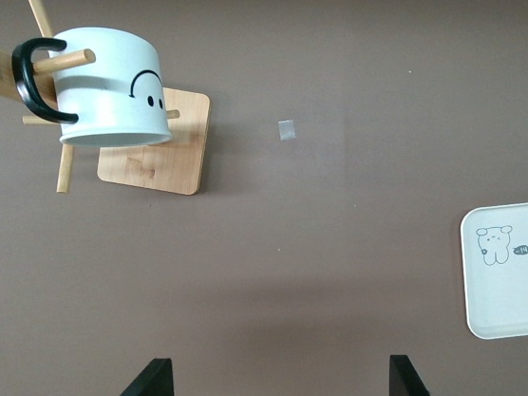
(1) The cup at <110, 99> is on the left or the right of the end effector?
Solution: Going by the photo, left.
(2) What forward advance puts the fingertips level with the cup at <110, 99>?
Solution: The cup at <110, 99>: 15 cm.
